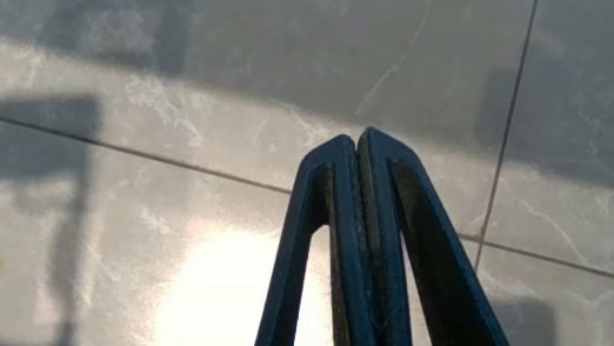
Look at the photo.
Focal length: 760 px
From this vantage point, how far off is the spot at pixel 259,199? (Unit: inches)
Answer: 26.3
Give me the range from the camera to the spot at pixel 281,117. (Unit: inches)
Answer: 26.9
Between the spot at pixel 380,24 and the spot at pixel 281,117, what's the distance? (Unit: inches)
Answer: 5.0
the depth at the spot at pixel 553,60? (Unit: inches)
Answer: 26.8
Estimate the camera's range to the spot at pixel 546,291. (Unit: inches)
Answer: 25.1
